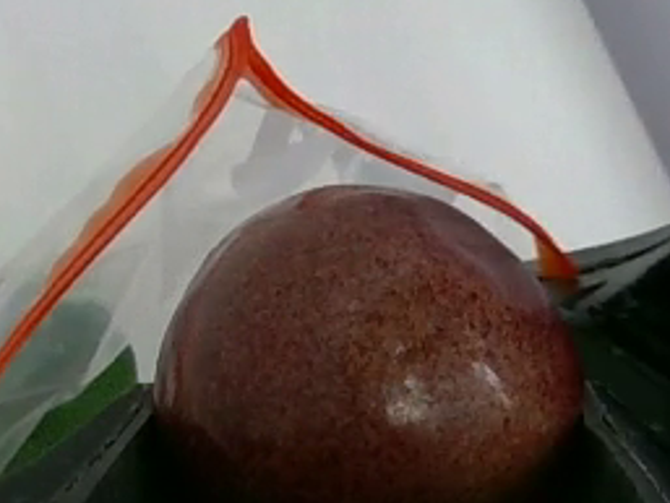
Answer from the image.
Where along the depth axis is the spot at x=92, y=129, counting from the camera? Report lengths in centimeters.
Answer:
About 41.9 centimeters
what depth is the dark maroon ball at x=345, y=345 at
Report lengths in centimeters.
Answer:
About 11.7 centimeters
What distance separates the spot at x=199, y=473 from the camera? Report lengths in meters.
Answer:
About 0.124 meters
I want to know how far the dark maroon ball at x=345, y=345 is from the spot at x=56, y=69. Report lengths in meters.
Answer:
About 0.335 meters
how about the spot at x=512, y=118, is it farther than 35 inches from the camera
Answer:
No
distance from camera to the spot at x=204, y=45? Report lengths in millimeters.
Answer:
About 468 millimeters
